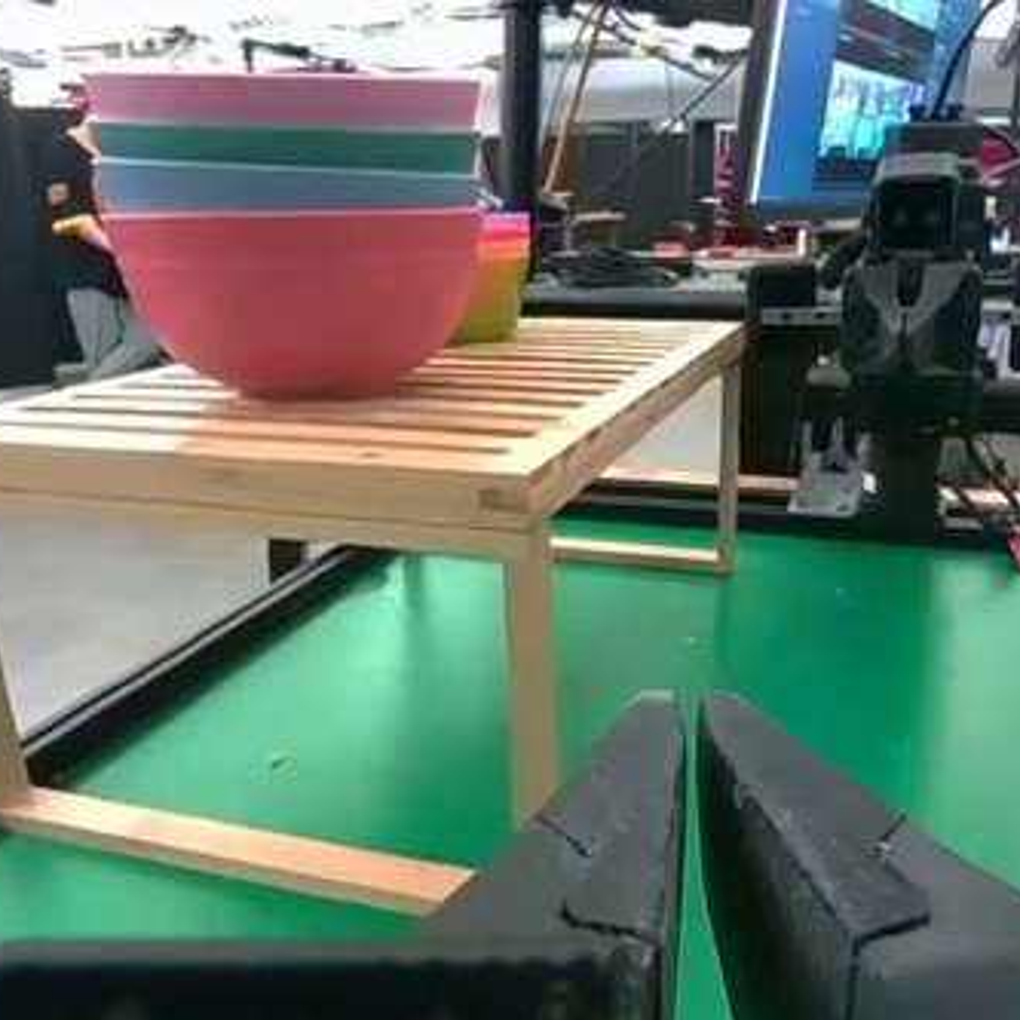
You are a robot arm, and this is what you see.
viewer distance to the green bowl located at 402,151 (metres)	0.345
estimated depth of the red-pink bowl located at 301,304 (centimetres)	35.1
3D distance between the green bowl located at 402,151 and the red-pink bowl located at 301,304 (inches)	2.5
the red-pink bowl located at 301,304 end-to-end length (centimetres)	12.2
